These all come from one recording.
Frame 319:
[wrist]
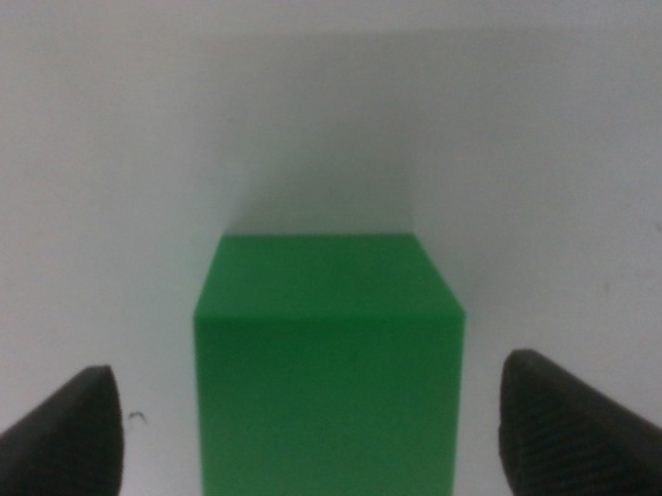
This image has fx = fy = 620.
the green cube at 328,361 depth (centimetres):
12
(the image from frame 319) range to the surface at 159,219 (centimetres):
16
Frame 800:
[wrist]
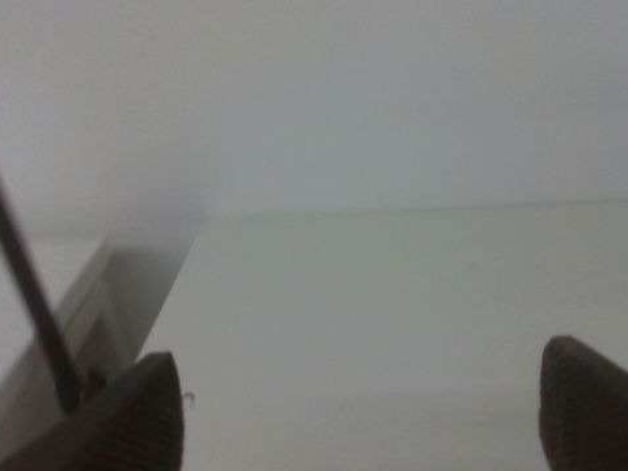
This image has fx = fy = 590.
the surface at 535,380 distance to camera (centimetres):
43
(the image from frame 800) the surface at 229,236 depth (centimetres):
67
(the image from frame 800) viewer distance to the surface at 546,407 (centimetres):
11
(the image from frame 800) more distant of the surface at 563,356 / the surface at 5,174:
surface at 5,174
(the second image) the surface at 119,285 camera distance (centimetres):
76
